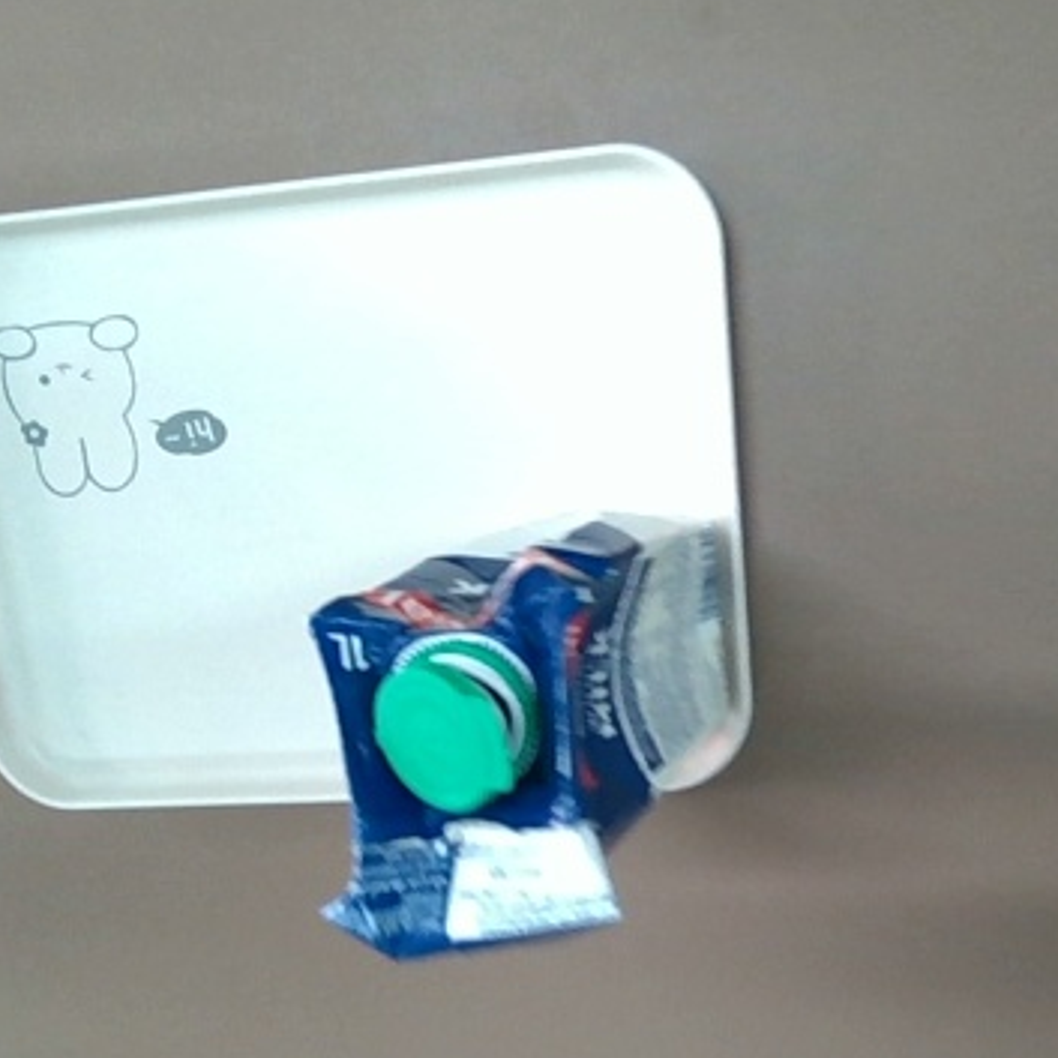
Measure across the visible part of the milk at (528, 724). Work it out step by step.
Physical size ~ 8.3 cm
Edge pixels: (519, 548), (540, 934)
Size in pixels = sqrt((540 - 519)**2 + (934 - 548)**2) = 387 px
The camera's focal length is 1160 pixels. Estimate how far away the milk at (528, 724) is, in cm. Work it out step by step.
Distance from the camera = focal length * physical size / size in pixels = 1160 * 8.3 / 387 = 24.9 cm
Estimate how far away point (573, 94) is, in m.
0.386
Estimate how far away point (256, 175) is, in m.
0.406
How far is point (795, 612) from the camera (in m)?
0.417
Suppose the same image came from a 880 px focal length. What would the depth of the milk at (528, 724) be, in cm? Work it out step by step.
Distance from the camera = focal length * physical size / size in pixels = 880 * 8.3 / 387 = 18.9 cm
